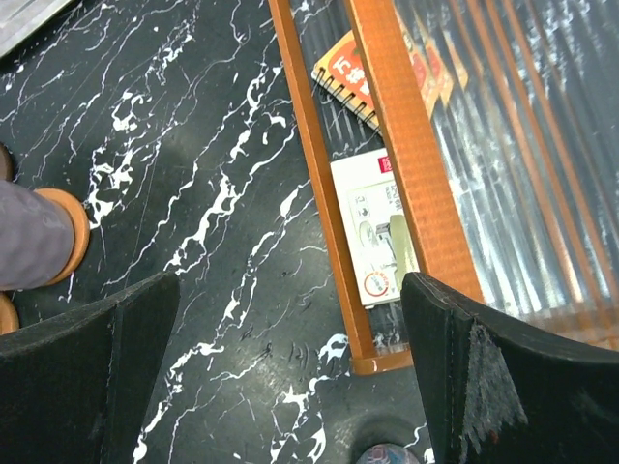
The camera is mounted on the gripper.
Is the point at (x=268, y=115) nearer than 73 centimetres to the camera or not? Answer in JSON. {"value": true}
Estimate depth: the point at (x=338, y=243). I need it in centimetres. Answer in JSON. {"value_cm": 28.9}
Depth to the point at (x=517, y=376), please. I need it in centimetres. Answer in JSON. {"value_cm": 7.1}
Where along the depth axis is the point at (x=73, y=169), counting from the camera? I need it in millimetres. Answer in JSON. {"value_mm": 357}
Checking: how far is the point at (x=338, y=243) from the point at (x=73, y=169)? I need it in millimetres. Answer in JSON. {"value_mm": 265}
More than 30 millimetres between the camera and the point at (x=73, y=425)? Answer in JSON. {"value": true}
